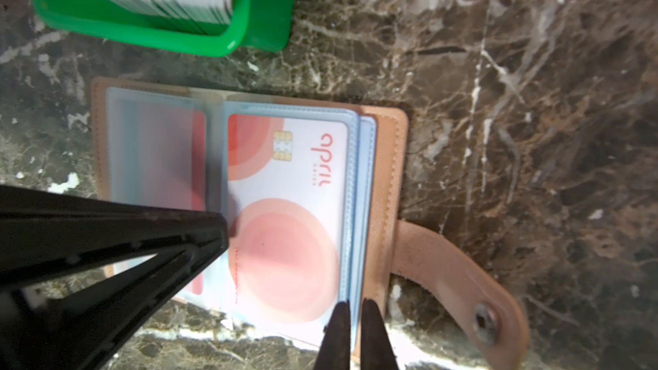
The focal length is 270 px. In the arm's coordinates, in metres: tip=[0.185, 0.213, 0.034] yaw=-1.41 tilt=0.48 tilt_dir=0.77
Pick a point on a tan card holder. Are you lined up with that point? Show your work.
Tan card holder: pixel (408, 251)
Going straight down, the gripper lands at: (366, 287)
Gap right in the picture: about 0.017 m
Gap up in the picture: about 0.016 m
Picture right, in the arm's axes = (cos(yaw), sin(yaw)) = (cos(-1.41), sin(-1.41)) = (0.160, -0.987)
Picture up, in the arm's axes = (-sin(yaw), cos(yaw)) = (0.987, 0.160)
Move = gap right * picture right + gap up * picture up = 0.017 * (0.160, -0.987) + 0.016 * (0.987, 0.160) = (0.019, -0.014) m
New position = tip + move = (0.185, 0.213) + (0.019, -0.014) = (0.204, 0.199) m
Length of the move = sqrt(0.019^2 + (-0.014)^2) = 0.024 m
Lined up (within 0.02 m)? 0.024 >= 0.02, so no
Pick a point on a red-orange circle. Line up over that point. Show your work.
Red-orange circle: pixel (284, 261)
Going straight down, the gripper lands at: (366, 287)
Gap right in the picture: about -0.035 m
Gap up in the picture: about 0.008 m
Picture right, in the arm's axes = (cos(yaw), sin(yaw)) = (cos(-1.41), sin(-1.41)) = (0.160, -0.987)
Picture up, in the arm's axes = (-sin(yaw), cos(yaw)) = (0.987, 0.160)
Move = gap right * picture right + gap up * picture up = -0.035 * (0.160, -0.987) + 0.008 * (0.987, 0.160) = (0.002, 0.036) m
New position = tip + move = (0.185, 0.213) + (0.002, 0.036) = (0.187, 0.249) m
Length of the move = sqrt(0.002^2 + 0.036^2) = 0.036 m
Lined up already (within 0.02 m)? 0.036 >= 0.02, so no
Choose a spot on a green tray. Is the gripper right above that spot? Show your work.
Green tray: pixel (71, 8)
Going straight down, the gripper lands at: (366, 287)
Gap right in the picture: about -0.104 m
Gap up in the picture: about 0.102 m
Picture right, in the arm's axes = (cos(yaw), sin(yaw)) = (cos(-1.41), sin(-1.41)) = (0.160, -0.987)
Picture up, in the arm's axes = (-sin(yaw), cos(yaw)) = (0.987, 0.160)
Move = gap right * picture right + gap up * picture up = -0.104 * (0.160, -0.987) + 0.102 * (0.987, 0.160) = (0.084, 0.119) m
New position = tip + move = (0.185, 0.213) + (0.084, 0.119) = (0.269, 0.332) m
Length of the move = sqrt(0.084^2 + 0.119^2) = 0.146 m
Lined up (within 0.02 m)? 0.146 >= 0.02, so no
